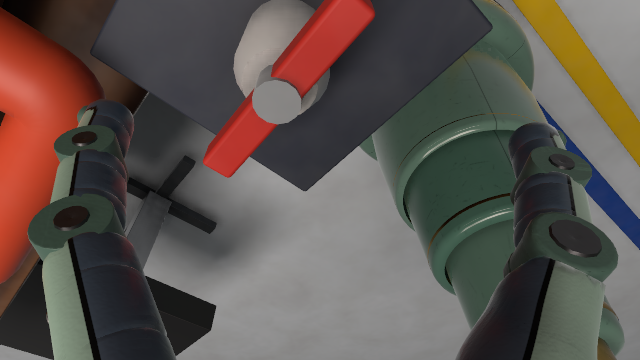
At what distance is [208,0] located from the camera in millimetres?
174

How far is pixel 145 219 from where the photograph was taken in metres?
1.217

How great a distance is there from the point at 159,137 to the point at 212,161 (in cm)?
116.4

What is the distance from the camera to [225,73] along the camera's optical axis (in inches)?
7.75

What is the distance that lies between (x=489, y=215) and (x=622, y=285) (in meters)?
1.705

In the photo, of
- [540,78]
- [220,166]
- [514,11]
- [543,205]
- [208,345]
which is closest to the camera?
[543,205]

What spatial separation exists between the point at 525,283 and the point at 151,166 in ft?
4.518

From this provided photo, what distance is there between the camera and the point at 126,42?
187 millimetres

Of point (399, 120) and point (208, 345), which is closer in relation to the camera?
point (399, 120)

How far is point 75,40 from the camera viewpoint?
0.823 feet

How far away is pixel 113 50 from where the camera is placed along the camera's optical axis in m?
0.189

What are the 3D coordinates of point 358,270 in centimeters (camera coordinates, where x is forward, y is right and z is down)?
(166.3, 16.6, 38.9)

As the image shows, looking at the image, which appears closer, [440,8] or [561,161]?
[561,161]

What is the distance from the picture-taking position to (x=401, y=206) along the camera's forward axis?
732mm

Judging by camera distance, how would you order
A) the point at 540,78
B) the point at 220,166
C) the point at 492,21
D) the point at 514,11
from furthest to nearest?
the point at 540,78 > the point at 514,11 > the point at 492,21 > the point at 220,166

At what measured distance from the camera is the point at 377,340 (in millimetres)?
2053

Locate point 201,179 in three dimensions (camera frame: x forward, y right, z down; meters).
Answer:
(1.332, -0.408, -0.002)

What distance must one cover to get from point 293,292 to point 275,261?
235mm

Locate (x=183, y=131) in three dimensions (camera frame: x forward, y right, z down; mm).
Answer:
(1206, -426, -151)

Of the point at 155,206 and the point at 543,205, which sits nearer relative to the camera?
the point at 543,205

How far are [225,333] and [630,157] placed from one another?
1892 mm

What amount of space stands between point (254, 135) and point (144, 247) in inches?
45.04

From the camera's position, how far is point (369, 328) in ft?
6.476
